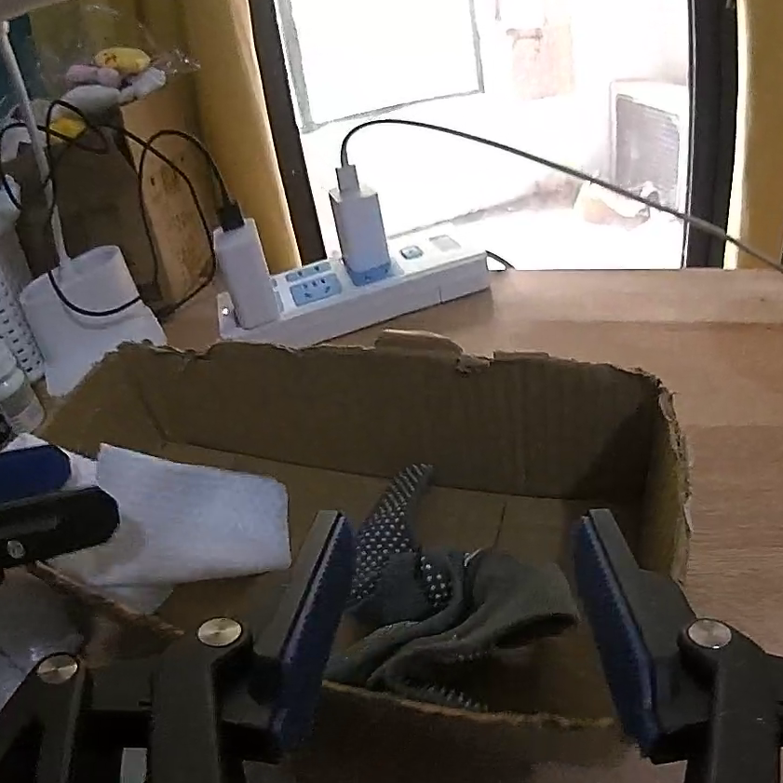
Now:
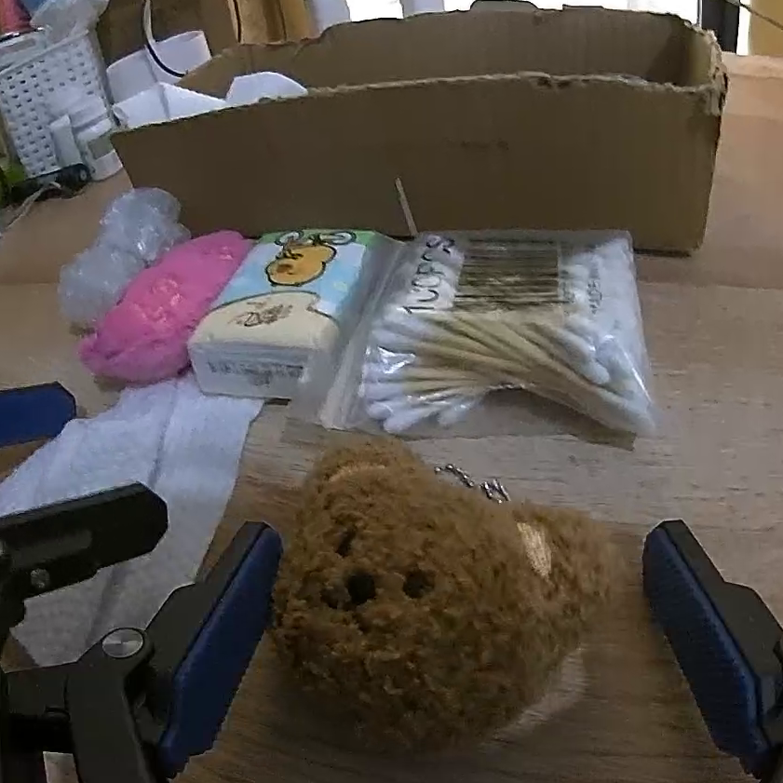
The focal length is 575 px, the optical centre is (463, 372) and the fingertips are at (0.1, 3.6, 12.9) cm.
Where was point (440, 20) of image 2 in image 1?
[339, 360]
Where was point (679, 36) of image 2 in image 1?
[647, 409]
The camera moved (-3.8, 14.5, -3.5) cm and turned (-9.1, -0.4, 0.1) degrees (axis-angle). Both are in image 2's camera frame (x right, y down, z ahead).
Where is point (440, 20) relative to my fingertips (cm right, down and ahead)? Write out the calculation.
Match in image 1: (339, 360)
Lens distortion: too large to triangulate
Estimated depth ≈ 26.4 cm
Right of the camera ≈ -1.2 cm
Down from the camera ≈ -18.6 cm
Offset = (right, down, depth) - fingertips = (-1.2, -18.6, 26.4) - (0.1, 3.6, 12.9) = (-1.3, -22.2, 13.5) cm
Is that point where the fingertips would close? no
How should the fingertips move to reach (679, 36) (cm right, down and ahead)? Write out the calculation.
Match in image 1: (647, 409)
Lens distortion: too large to triangulate
Estimated depth ≈ 23.2 cm
Right of the camera ≈ 10.6 cm
Down from the camera ≈ -16.4 cm
Offset = (right, down, depth) - fingertips = (10.6, -16.4, 23.2) - (0.1, 3.6, 12.9) = (10.5, -20.0, 10.3) cm
Is that point where the fingertips would close? no
